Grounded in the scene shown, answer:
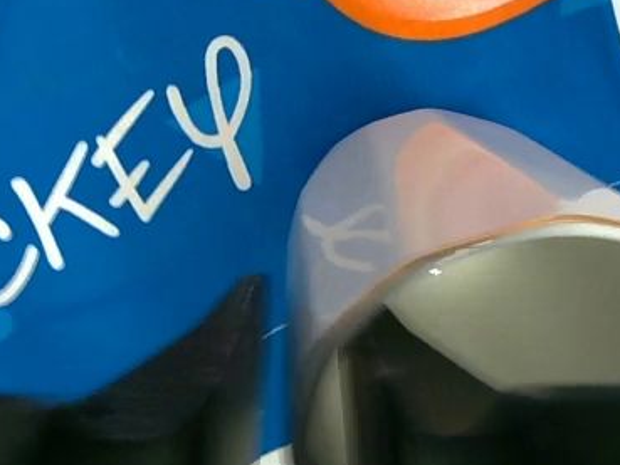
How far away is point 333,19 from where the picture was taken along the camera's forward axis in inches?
7.47

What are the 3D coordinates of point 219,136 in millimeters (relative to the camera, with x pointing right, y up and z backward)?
(-28, 29, -200)

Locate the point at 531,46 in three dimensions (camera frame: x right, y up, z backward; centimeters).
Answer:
(6.8, 5.7, -19.9)

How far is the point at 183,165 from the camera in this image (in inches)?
7.98

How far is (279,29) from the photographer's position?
0.19m

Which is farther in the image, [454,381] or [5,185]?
[5,185]

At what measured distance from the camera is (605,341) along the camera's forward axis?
5.56 inches

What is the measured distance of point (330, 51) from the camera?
0.19 metres

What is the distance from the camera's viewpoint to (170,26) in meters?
0.19

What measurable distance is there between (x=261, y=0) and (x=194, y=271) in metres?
0.09

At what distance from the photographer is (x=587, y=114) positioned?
0.21 m

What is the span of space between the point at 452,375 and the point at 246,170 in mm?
129

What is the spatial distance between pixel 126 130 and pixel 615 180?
0.16 meters

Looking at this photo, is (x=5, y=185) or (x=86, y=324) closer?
(x=5, y=185)

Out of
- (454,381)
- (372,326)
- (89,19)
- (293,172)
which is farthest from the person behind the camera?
(293,172)

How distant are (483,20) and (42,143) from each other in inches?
5.37

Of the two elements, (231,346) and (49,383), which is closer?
(231,346)

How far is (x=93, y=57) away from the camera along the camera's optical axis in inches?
7.35

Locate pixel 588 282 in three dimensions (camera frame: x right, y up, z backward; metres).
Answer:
(0.061, -0.011, -0.146)

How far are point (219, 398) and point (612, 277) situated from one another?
9.8cm

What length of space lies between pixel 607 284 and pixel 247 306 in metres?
0.08

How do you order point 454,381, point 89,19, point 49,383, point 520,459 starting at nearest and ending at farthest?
point 520,459 < point 454,381 < point 89,19 < point 49,383

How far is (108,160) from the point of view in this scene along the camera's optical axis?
199 millimetres
